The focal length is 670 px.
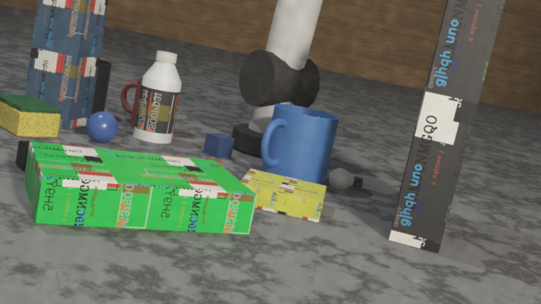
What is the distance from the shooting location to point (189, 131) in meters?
1.132

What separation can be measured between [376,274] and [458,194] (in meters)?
0.499

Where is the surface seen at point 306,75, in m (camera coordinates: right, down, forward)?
(0.056, -0.118, 1.039)

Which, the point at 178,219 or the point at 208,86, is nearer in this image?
the point at 178,219

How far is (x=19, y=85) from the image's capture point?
48.40 inches

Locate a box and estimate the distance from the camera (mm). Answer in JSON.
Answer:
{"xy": [285, 195], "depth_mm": 741}

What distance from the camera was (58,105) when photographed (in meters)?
0.940

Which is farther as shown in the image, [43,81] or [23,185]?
[43,81]

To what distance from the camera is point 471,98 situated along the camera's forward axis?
2.264 feet

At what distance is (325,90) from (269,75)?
1.582m

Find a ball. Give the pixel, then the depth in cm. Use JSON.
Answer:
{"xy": [102, 127], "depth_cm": 88.5}

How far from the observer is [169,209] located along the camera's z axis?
1.997 ft

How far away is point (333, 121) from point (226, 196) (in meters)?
0.310

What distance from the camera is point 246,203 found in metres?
0.639

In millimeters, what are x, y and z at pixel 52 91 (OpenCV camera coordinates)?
(-306, -85, 939)

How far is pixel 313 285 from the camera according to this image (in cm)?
55.5

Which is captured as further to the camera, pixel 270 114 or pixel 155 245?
pixel 270 114

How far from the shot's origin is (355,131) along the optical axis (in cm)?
156.1

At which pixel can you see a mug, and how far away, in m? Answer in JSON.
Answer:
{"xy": [299, 143], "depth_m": 0.889}

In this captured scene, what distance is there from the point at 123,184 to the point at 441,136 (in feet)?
1.091
